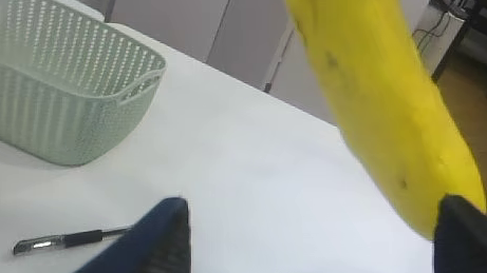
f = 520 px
### How far past the fingertips, in the pointing direction, is the banana seen at (395, 123), in centimetres?
11.1

### what depth is the basket seen at (43, 109) at
[centimetres]
47.3

### Sideways move to line up with the basket seen at (43, 109), please. [centimetres]
left: 24.0

### Where does the banana seen at (395, 123) sit, left or right, with respect to the gripper?
right

